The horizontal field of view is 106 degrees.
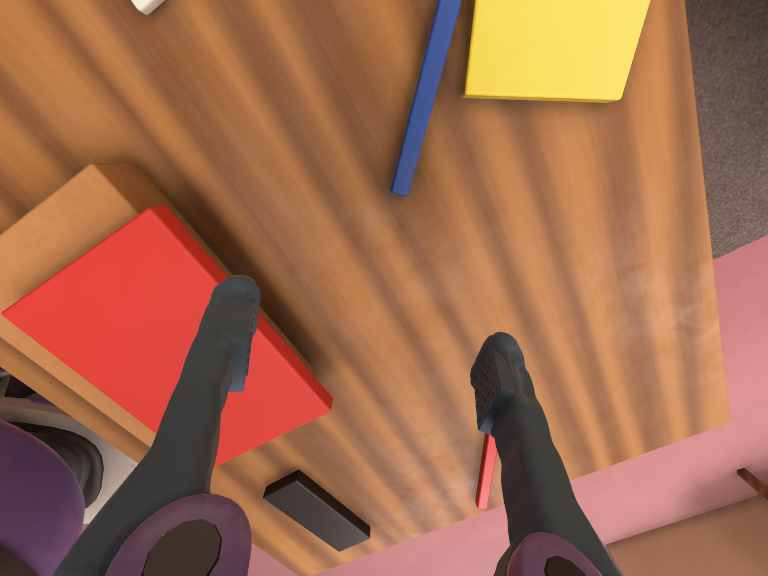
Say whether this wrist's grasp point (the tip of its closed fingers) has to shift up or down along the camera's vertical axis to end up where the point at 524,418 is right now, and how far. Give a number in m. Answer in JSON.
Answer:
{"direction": "down", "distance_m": 0.022}

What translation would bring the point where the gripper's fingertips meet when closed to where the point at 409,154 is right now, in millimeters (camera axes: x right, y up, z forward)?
(22, 108, 58)

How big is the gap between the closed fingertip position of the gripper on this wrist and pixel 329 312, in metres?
0.122

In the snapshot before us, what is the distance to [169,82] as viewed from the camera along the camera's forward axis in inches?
7.09

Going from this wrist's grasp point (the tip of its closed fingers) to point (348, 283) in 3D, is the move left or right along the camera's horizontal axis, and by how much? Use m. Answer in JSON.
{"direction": "left", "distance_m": 0.024}

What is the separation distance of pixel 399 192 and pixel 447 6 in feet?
0.335

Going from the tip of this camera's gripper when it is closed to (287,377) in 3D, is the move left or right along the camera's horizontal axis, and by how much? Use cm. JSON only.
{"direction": "left", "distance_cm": 6.5}

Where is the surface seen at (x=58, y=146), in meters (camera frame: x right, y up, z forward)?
(-0.214, 0.093, 0.192)

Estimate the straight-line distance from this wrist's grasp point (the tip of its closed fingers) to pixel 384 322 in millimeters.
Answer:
121

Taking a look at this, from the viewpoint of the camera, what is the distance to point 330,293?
0.241m

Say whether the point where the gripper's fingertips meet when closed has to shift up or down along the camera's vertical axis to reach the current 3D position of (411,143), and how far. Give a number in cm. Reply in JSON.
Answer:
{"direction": "up", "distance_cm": 11.4}

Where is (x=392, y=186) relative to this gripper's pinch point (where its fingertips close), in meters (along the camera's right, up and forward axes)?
(0.011, 0.090, 0.066)

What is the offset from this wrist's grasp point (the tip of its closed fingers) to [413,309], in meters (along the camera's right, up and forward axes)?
(0.030, 0.001, 0.116)

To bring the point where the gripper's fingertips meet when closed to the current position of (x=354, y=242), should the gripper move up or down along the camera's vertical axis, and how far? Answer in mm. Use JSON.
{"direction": "up", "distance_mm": 55}

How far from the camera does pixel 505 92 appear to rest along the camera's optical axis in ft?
0.586

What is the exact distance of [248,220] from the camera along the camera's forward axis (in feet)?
0.706

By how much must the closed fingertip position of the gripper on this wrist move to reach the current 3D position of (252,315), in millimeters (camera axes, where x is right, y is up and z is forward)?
(-43, 10, -28)

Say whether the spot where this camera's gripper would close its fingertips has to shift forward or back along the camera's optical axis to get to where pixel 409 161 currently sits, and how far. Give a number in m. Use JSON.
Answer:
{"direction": "forward", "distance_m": 0.060}
